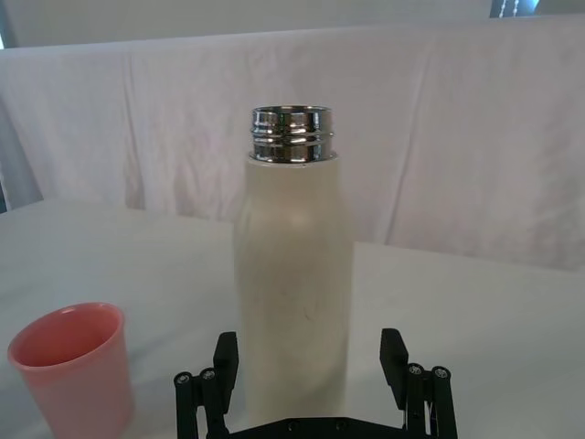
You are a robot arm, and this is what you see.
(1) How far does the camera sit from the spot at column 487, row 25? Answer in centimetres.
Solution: 45.6 cm
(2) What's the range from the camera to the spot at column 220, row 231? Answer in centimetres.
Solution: 61.2 cm
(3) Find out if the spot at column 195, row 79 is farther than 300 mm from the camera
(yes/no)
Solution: yes
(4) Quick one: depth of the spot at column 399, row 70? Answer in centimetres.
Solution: 50.4 cm
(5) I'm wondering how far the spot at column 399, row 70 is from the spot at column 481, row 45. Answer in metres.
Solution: 0.104 m
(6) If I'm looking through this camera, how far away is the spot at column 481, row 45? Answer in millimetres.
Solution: 461 mm
